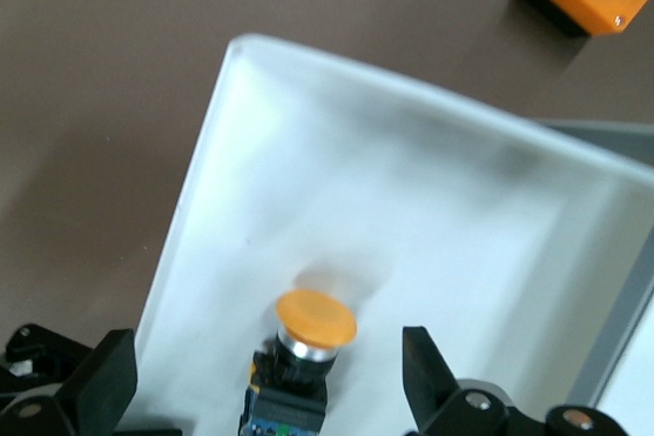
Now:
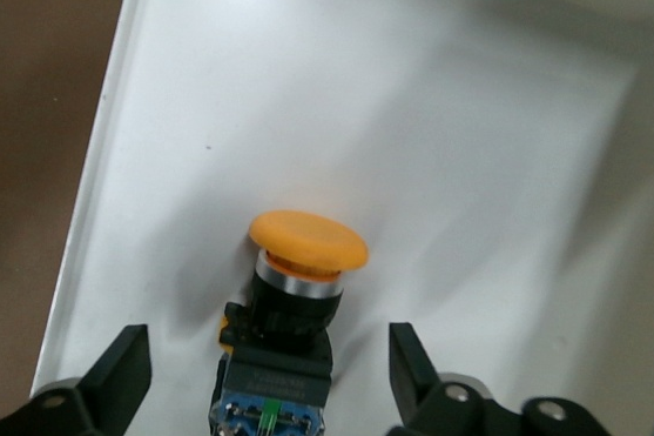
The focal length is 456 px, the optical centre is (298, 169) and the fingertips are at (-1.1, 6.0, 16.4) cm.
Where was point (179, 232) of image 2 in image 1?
[222, 298]
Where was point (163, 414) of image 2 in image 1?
[202, 425]
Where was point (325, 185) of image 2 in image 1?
[329, 272]
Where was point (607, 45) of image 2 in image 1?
[545, 182]
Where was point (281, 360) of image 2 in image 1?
[292, 399]
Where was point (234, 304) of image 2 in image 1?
[259, 353]
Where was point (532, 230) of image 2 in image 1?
[482, 308]
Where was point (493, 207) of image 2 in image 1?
[453, 290]
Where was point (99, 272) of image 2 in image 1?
[164, 323]
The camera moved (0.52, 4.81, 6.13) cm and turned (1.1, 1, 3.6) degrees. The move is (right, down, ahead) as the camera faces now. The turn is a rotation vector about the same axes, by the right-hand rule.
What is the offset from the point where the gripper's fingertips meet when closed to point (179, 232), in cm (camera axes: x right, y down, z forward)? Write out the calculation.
In image 1: (222, 298)
Lens distortion: small
Without the rotation = (222, 298) rotated by (-1.1, -1, -3.6) degrees = (222, 313)
Shift in y = 313 - 232 = 81 px
Pixels from centre = 313 - 169 = 144 px
Depth = (focal length · move down - pixels from centre · move ahead) / shift = (456 · 4.81 - 144 · 6.13) / 81 = (2193.36 - 882.72) / 81 = 1310.64 / 81 = 16.2 cm
Right of the camera = (x - centre x) · depth / focal length = (179 - 298) · 16.2 / 456 = -4.2 cm
Down from the camera = (y - centre y) · depth / focal length = (232 - 169) · 16.2 / 456 = 2.2 cm
From the fingertips = (right, down, depth) - fingertips = (-4.2, 2.2, 16.2) - (-1.1, 6.0, 16.4) = (-3.1, -3.8, -0.2) cm
Between the fingers? no
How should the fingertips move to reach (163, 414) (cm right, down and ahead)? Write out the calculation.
In image 1: (202, 425)
Lens distortion: small
Without the rotation = (202, 425) rotated by (-1.1, -1, -3.6) degrees = (209, 443)
Shift in x = 209 - 163 = 46 px
Pixels from centre = 209 - 298 = -89 px
Depth = (focal length · move right - pixels from centre · move ahead) / shift = (456 · 0.52 - (-89) · 6.13) / 46 = (237.12 - (-545.57)) / 46 = 782.69 / 46 = 17.0 cm
Right of the camera = (x - centre x) · depth / focal length = (163 - 298) · 17.0 / 456 = -5.0 cm
Down from the camera = (y - centre y) · depth / focal length = (414 - 169) · 17.0 / 456 = 9.1 cm
From the fingertips = (right, down, depth) - fingertips = (-5.0, 9.1, 17.0) - (-1.1, 6.0, 16.4) = (-3.9, 3.1, 0.6) cm
Between the fingers? no
